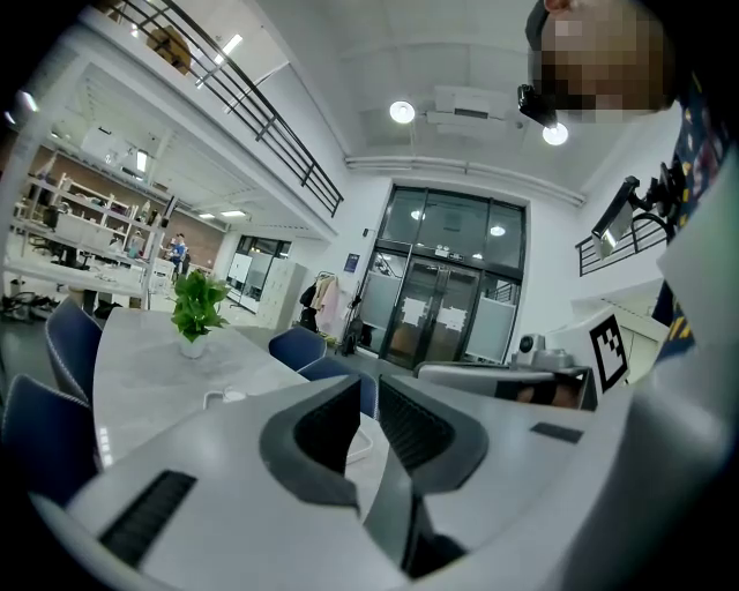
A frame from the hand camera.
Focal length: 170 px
Point (372, 219) lies at roughly 4.0 m from the camera.
Looking at point (514, 194) and the padded blue chair at (303, 346), what sits nearer the lens is the padded blue chair at (303, 346).
The additional distance from the camera to point (433, 143), beyond point (291, 140), is 0.8 m.
The depth of point (393, 176) is 4.1 m.
In the real scene, point (291, 140) and the padded blue chair at (303, 346) are separated by 3.7 m, point to point.
The distance between the lens and point (367, 245) is 3.9 m.
